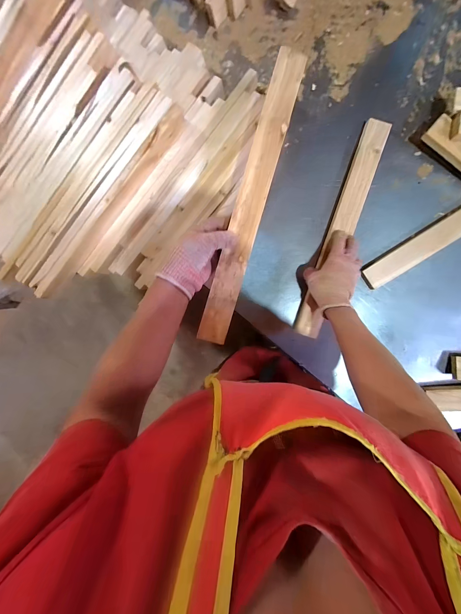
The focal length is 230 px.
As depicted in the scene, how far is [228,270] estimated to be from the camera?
40.2 cm

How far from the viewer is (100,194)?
1.624 feet

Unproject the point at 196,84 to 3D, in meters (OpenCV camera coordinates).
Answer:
(-0.075, -0.497, 0.507)

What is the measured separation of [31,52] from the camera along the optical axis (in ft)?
1.602

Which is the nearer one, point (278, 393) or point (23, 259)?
point (278, 393)

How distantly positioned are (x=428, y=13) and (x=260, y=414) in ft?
2.934

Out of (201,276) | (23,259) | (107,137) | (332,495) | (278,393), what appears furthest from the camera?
(23,259)

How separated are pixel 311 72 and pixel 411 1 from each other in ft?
0.825

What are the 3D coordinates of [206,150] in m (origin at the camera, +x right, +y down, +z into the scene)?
(-0.052, -0.351, 0.512)

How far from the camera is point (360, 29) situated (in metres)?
0.503

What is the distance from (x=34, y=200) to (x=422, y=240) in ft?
2.832

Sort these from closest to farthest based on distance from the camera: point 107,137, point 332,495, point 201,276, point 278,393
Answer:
1. point 332,495
2. point 278,393
3. point 201,276
4. point 107,137

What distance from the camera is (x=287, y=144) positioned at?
53.1 cm

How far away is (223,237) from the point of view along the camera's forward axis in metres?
0.374

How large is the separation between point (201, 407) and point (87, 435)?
0.136 metres

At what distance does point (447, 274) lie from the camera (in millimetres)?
516

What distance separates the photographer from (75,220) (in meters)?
0.509

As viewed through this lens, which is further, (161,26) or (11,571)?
(161,26)

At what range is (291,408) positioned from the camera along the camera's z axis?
0.734ft

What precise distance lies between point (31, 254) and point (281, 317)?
0.588 meters

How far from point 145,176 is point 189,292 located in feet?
1.094

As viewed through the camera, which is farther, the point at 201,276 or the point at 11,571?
the point at 201,276

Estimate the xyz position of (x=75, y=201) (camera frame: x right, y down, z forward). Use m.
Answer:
(-0.335, -0.231, 0.507)
